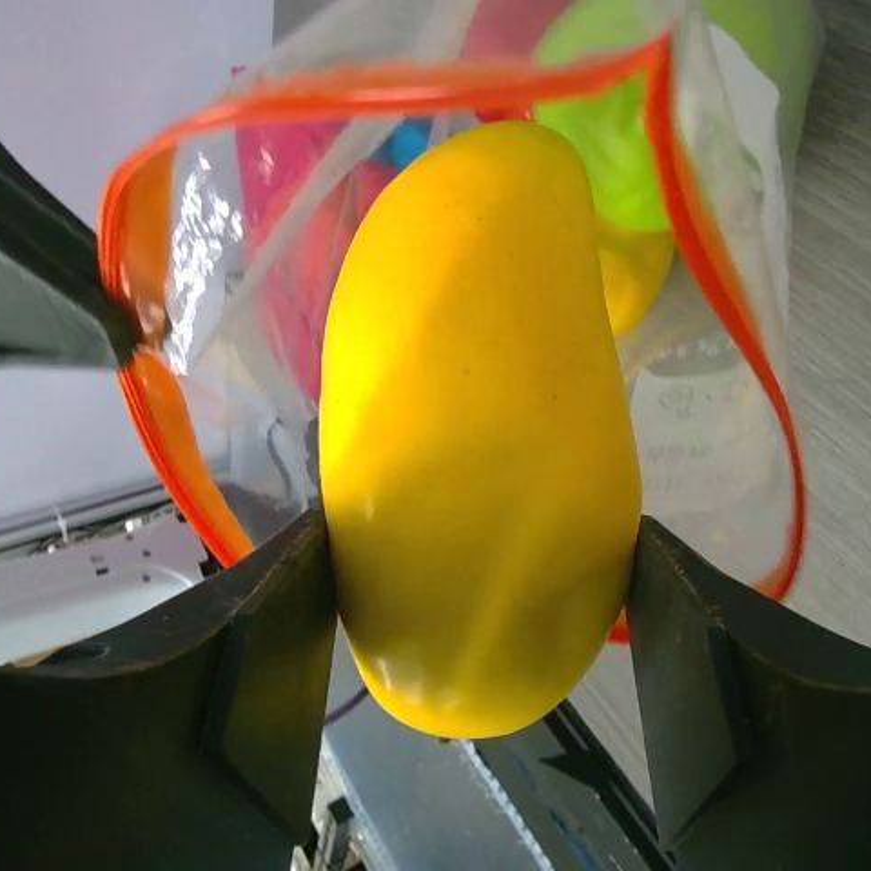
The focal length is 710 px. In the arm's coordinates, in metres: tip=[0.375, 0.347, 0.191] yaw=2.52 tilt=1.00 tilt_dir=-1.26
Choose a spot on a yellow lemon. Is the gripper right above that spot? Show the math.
Yellow lemon: at (481, 420)
Going straight down, the gripper lands at: (868, 386)
Gap right in the picture ≈ 0.019 m, ignoring height (the point only appears left of the landing spot because of the viewpoint)
Gap up in the picture ≈ 0.031 m, ignoring height (the point only appears below the landing spot because of the viewpoint)
Picture right, in the arm's axes = (cos(yaw), sin(yaw)) = (cos(2.52), sin(2.52)) = (-0.813, 0.582)
Picture up, in the arm's axes = (-sin(yaw), cos(yaw)) = (-0.582, -0.813)
Move = gap right × picture right + gap up × picture up = 0.019 × (-0.813, 0.582) + 0.031 × (-0.582, -0.813) = (-0.033, -0.014) m
Target = tip + move = (0.375, 0.347) + (-0.033, -0.014) = (0.342, 0.333) m
Length of the move = √((-0.033)² + (-0.014)²) = 0.036 m
Lined up (within 0.02 m)? 0.036 ≥ 0.02, so no
